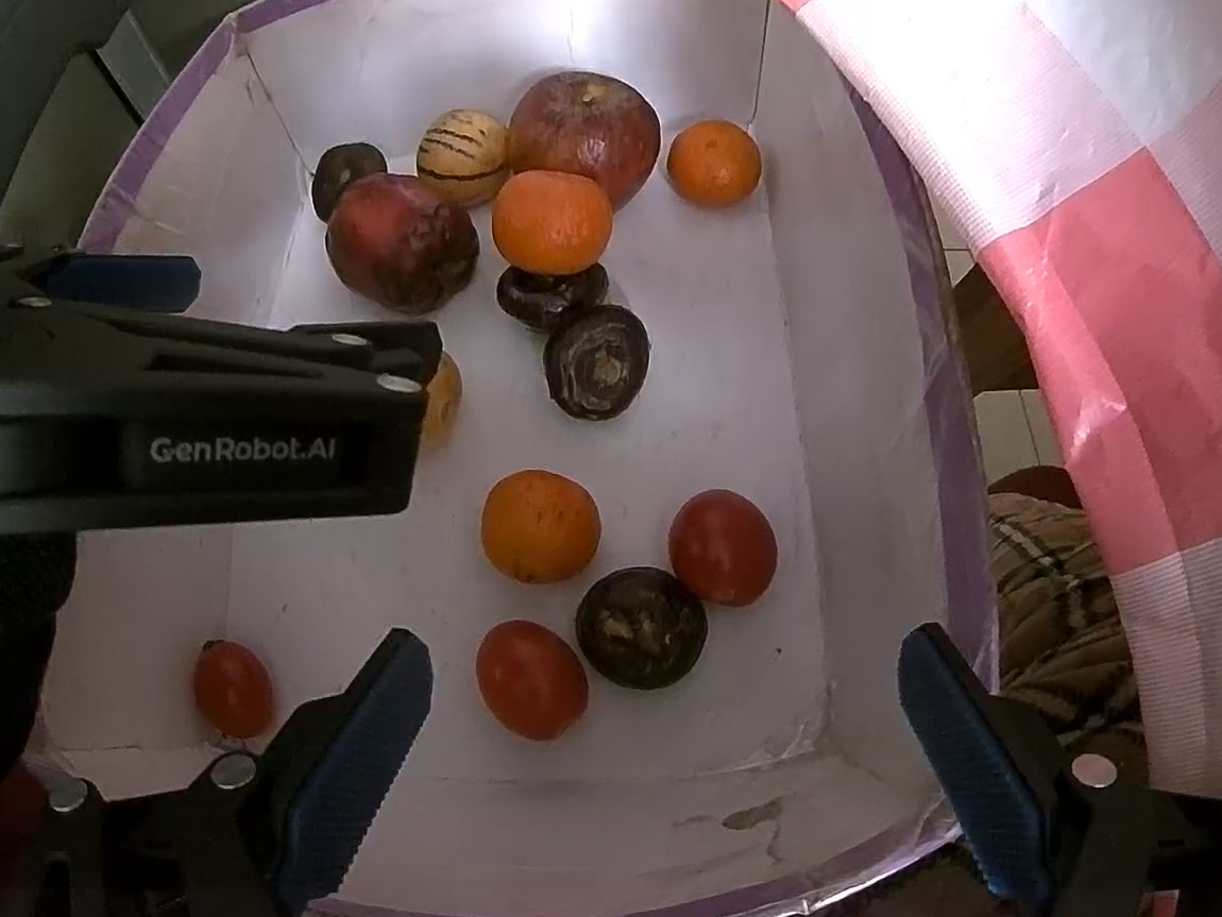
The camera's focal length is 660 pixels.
[request] Which direction, as seen by the camera, would carry the red fruit at column 719, row 537 toward the striped yellow fruit at column 460, row 157 rather than away from it: right or left?
[reply] Left.
[request] In the camera image, is it false that the striped yellow fruit at column 460, row 157 isn't on the red fruit at column 719, row 537's right?
[reply] No.
